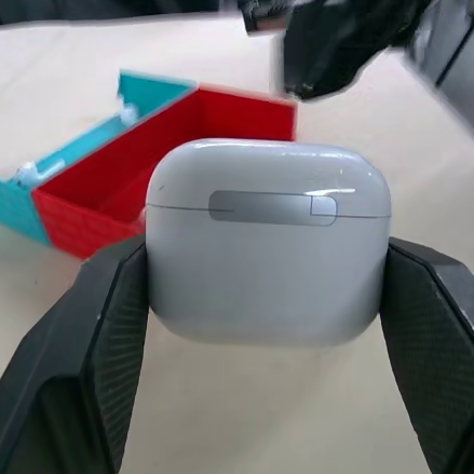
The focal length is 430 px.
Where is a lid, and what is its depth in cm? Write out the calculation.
Position in the image: (206, 174)
Edges: (153, 173), (384, 181)
Apparent size = √((384 − 153)² + (181 − 173)²) = 231 px
Actual size ≈ 4.9 cm
Depth = focal length × actual size / apparent size = 430 × 4.9 / 231 = 9.1 cm
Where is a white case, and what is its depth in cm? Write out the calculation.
Position in the image: (267, 231)
Edges: (146, 236), (387, 249)
Apparent size = √((387 − 146)² + (249 − 236)²) = 241 px
Actual size ≈ 5.2 cm
Depth = focal length × actual size / apparent size = 430 × 5.2 / 241 = 9.3 cm
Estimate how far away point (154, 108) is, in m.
0.352
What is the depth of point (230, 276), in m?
0.089
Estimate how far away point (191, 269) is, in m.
0.089
